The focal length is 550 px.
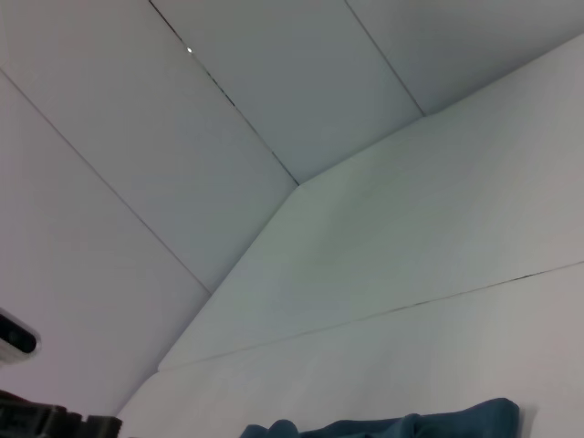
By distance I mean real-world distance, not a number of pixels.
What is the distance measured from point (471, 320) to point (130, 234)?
0.767 m

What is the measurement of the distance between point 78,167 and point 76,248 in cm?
15.5

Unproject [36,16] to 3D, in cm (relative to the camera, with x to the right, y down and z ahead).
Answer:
(-49.3, -38.9, 105.8)

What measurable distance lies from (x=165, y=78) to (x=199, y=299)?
48.7cm

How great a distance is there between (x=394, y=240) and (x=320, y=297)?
0.128m

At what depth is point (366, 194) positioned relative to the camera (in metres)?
0.983

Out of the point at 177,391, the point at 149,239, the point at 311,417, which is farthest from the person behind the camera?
the point at 149,239

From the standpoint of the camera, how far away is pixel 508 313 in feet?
1.537

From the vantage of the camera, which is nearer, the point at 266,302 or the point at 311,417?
the point at 311,417

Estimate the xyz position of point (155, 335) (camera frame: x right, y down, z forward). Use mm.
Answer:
(-273, 219, 1074)

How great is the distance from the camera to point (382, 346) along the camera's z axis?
0.559 metres

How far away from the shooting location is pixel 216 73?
49.08 inches

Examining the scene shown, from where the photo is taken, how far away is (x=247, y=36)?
3.771 ft

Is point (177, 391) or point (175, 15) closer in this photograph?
point (177, 391)

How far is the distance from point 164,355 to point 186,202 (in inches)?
12.54

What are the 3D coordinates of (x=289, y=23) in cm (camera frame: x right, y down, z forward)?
(-1.4, -38.9, 108.7)

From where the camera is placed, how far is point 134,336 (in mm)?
1048

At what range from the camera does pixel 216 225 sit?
1.214 m

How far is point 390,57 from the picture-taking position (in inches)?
40.72

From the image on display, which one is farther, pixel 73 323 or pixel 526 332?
pixel 73 323

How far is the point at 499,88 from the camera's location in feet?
3.118

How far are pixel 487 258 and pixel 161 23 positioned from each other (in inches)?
37.36

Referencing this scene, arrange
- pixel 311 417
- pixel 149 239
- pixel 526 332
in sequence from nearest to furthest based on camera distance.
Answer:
pixel 526 332, pixel 311 417, pixel 149 239
